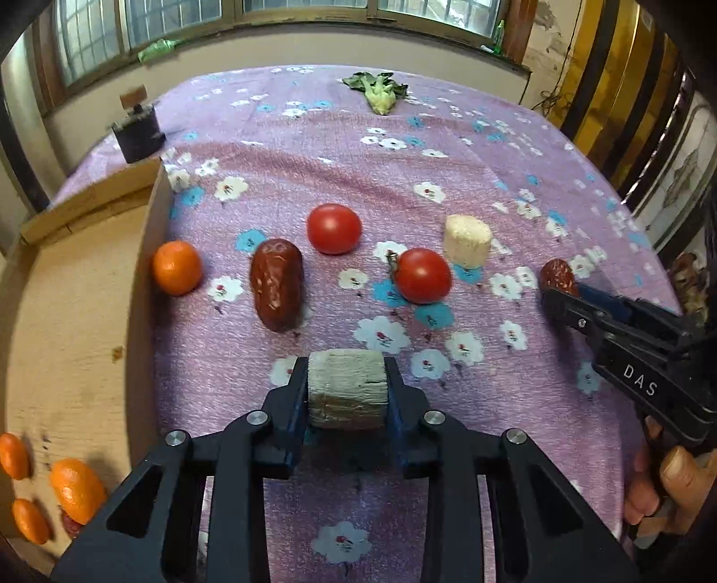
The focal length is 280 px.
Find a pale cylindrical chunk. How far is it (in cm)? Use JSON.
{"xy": [347, 379], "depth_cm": 9.9}
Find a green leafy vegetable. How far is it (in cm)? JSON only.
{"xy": [382, 89], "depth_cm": 30.5}
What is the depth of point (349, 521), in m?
0.091
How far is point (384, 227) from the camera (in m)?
0.182
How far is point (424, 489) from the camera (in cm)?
10.0
